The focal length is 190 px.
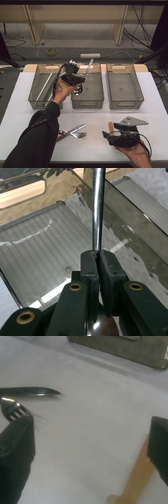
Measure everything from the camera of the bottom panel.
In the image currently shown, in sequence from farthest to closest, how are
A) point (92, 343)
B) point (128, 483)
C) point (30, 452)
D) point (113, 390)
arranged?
point (92, 343), point (113, 390), point (128, 483), point (30, 452)

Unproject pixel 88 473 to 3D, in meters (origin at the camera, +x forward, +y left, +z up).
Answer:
(0.174, -0.003, -0.048)

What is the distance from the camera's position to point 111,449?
18.3 cm

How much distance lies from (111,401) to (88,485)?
3.69 inches

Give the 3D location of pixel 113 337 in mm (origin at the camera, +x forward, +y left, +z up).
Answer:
(229, -35, 99)

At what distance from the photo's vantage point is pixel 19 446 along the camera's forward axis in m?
0.077

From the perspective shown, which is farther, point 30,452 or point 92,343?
point 92,343

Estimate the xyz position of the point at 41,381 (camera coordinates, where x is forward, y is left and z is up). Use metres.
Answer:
(0.247, 0.056, 0.050)

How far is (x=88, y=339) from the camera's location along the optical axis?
258 millimetres

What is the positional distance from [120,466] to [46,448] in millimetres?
74

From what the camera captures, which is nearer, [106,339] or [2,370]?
[106,339]

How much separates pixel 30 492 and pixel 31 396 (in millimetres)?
114

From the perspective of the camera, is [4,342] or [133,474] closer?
[133,474]

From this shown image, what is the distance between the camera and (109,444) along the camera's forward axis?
187mm

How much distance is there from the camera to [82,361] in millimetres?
256

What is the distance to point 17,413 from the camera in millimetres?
221

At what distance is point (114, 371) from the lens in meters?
0.239

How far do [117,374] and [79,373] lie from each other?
1.92 inches

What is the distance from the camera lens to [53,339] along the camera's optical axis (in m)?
0.294

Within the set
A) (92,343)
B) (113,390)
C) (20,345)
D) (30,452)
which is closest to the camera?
(30,452)

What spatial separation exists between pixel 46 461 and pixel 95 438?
52mm

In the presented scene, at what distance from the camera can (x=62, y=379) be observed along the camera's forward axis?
0.244 meters

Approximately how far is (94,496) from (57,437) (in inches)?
2.69
